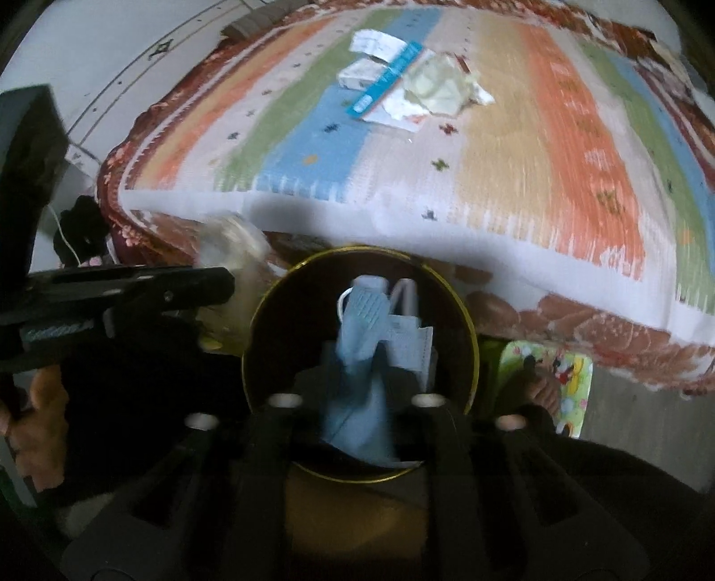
Q: Give a pixel on a blue mask, and its distance along the optical axis in inches.
A: column 364, row 313, 4.4in
Q: What's the distance from my viewpoint to the spot at pixel column 401, row 328?
A: 4.7in
Q: What's the camera depth reading for the spot at pixel column 538, row 289?
A: 8.8in
